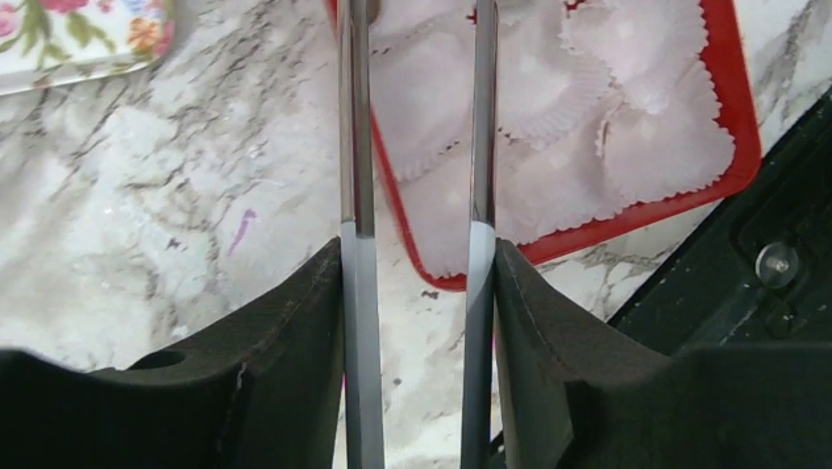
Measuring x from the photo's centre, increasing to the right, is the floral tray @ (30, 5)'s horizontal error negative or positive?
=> negative
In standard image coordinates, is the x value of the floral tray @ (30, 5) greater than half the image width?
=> no
